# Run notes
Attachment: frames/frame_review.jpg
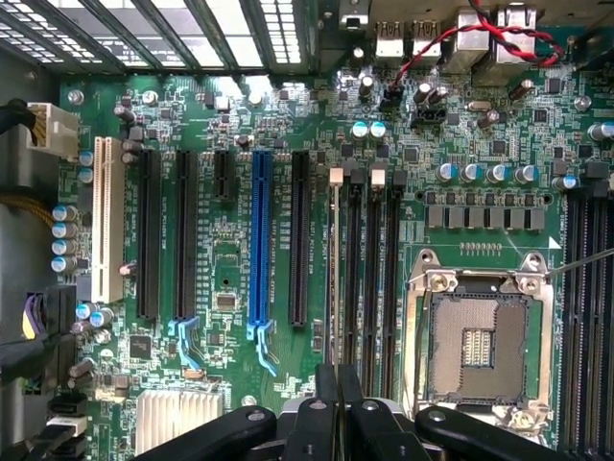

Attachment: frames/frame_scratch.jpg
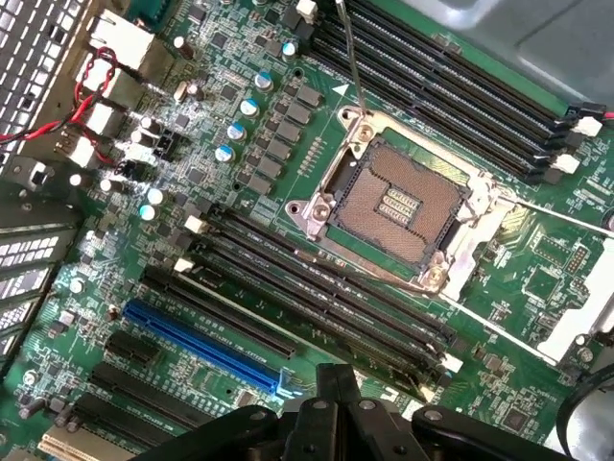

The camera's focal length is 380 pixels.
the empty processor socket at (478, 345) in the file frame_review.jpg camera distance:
20 centimetres
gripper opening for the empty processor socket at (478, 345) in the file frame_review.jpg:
5 centimetres
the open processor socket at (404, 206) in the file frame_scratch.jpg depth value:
20 centimetres
